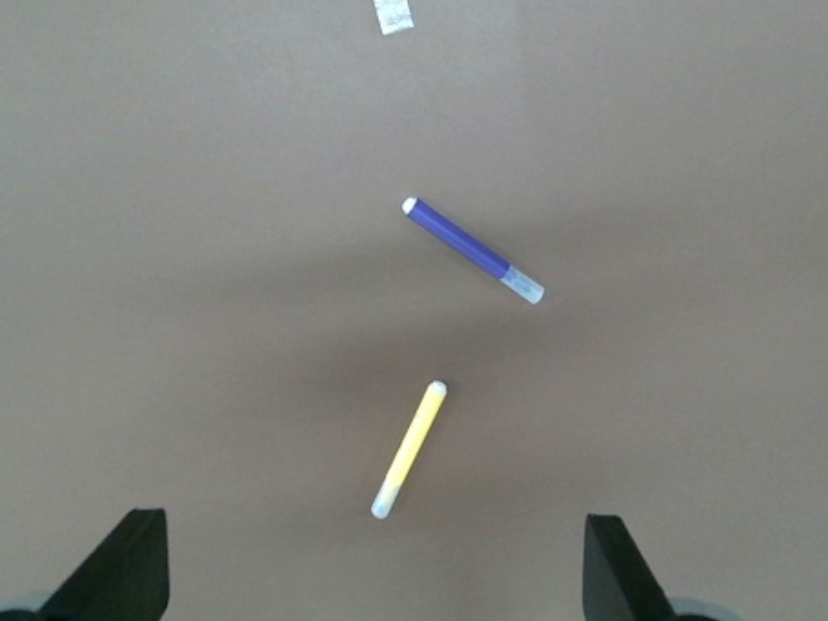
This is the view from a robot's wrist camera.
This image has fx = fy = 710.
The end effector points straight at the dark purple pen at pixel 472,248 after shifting 5 centimeters to the right and 4 centimeters up.
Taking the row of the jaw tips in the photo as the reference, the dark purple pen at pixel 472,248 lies above it.
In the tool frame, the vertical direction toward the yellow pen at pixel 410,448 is down.
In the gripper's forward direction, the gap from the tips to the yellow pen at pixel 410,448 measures 42 centimeters.
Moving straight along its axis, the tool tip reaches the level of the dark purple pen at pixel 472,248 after 40 centimeters.
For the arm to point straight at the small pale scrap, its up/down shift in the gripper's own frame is 22 centimeters up.
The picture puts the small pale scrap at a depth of 53 centimeters.
